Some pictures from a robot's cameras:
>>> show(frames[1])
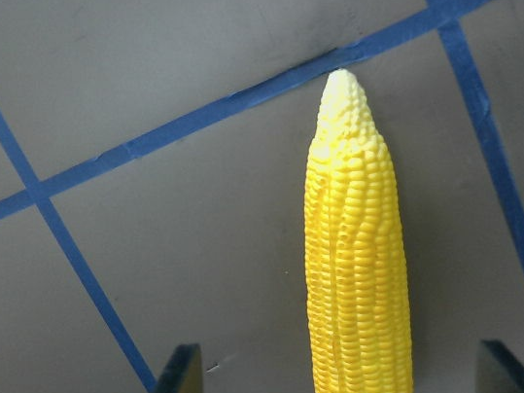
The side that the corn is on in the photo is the right.
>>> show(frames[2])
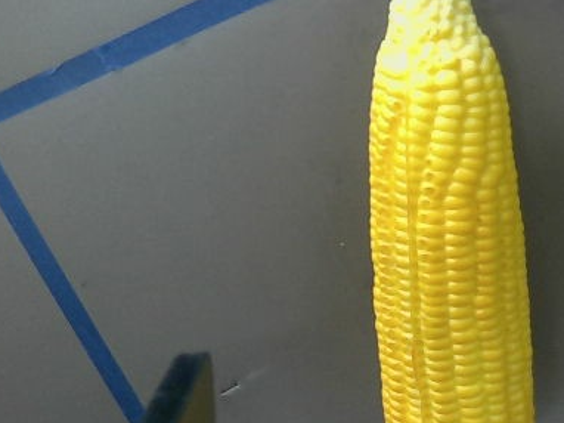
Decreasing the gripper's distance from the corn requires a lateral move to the right.
